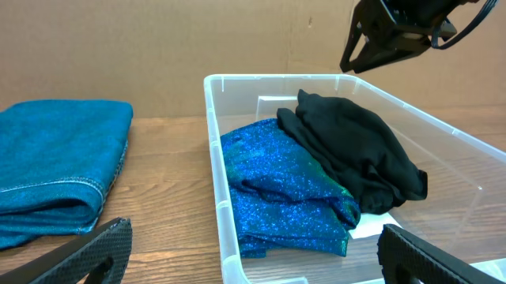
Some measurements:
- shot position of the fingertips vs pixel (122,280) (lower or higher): Higher.
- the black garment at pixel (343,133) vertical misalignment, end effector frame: Down 70mm.
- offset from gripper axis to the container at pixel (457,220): Right 243mm, then down 145mm.
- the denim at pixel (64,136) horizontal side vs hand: Left.
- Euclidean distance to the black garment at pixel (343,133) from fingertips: 285mm.
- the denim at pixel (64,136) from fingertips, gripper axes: Left 286mm, then down 88mm, then forward 276mm.
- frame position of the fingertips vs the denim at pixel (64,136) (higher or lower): Lower.
